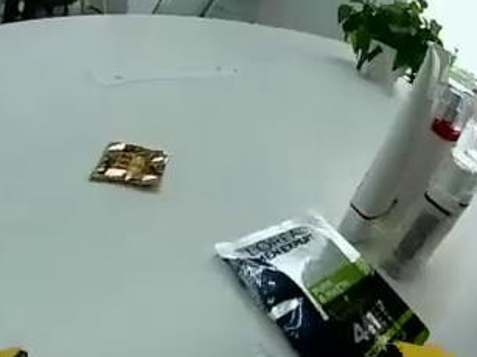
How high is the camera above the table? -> approximately 18.5 cm
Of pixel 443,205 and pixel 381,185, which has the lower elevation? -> pixel 381,185
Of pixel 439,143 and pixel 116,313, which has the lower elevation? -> pixel 116,313
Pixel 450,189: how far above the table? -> approximately 10.0 cm
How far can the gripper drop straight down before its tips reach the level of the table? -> approximately 6.7 cm
